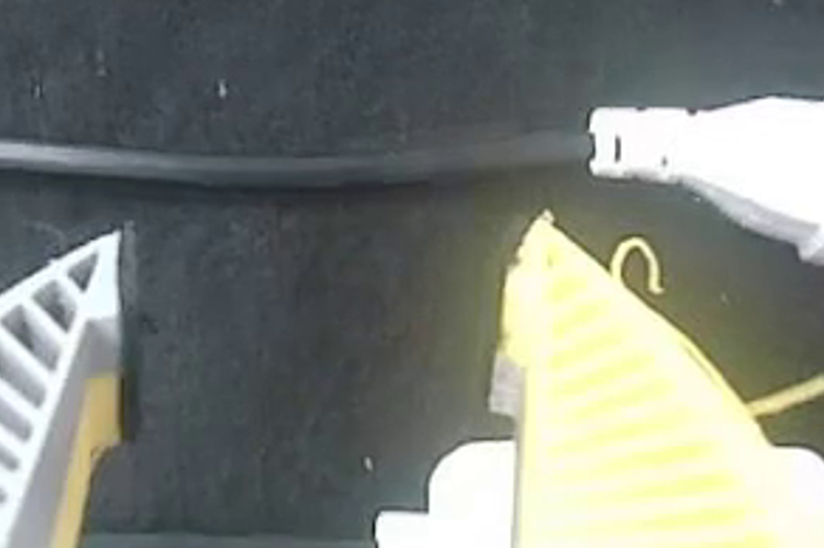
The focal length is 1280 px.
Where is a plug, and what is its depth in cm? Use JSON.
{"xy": [780, 162], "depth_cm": 19.1}
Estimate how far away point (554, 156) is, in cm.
19.9
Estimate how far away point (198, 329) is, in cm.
18.6
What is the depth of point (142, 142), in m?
0.20
